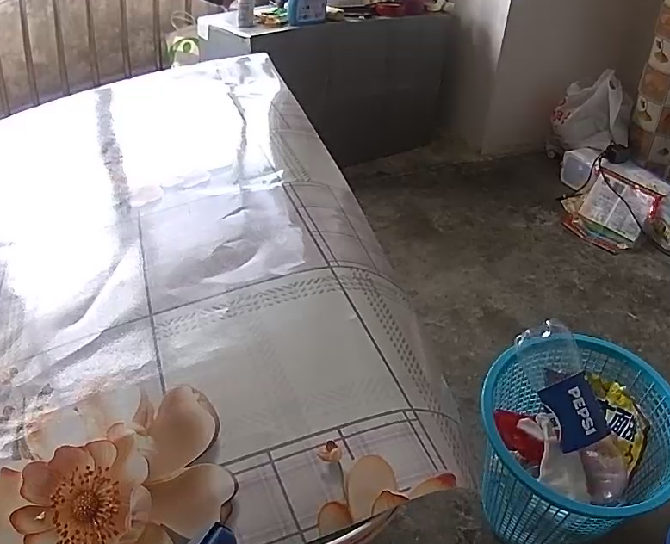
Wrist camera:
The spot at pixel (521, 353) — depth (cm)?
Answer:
About 60.5 cm
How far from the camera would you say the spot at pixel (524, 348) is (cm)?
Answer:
About 60.2 cm
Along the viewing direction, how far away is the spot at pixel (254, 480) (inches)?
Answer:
About 7.3 in
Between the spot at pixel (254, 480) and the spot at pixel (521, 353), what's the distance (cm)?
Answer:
About 49.1 cm
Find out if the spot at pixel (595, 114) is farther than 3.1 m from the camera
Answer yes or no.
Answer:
No
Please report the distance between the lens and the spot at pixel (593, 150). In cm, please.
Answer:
About 135.7 cm
